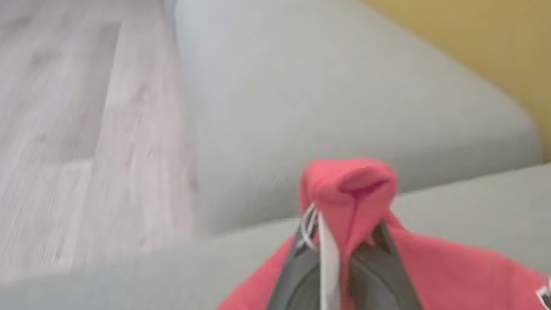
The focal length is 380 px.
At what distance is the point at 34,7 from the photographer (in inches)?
88.62

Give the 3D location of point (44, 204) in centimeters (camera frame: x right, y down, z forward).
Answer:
(-52.6, 11.6, 95.9)

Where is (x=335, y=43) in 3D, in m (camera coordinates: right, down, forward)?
(0.126, -0.234, 0.793)

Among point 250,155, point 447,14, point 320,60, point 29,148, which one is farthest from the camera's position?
point 29,148

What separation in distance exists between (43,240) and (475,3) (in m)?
1.052

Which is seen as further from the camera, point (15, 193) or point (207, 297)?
point (15, 193)

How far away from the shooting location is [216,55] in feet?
2.604

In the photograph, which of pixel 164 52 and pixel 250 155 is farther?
pixel 164 52

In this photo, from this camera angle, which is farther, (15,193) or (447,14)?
(15,193)

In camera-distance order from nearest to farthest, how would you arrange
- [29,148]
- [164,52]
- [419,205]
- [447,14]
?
[419,205]
[447,14]
[29,148]
[164,52]

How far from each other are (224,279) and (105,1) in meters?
2.456

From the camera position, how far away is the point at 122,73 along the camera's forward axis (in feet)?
5.097

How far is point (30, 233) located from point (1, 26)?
156.0cm

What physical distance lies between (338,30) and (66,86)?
1.051m

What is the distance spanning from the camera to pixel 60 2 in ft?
7.694

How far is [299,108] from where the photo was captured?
587mm

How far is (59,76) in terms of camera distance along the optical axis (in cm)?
153.5

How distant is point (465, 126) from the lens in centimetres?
56.0

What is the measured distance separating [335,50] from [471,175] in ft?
1.217

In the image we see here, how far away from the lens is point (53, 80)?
4.927 ft

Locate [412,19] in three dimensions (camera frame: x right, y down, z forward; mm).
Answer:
(375, -373, 1007)

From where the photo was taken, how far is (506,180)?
1.418 feet

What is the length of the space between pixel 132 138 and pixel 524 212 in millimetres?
1062
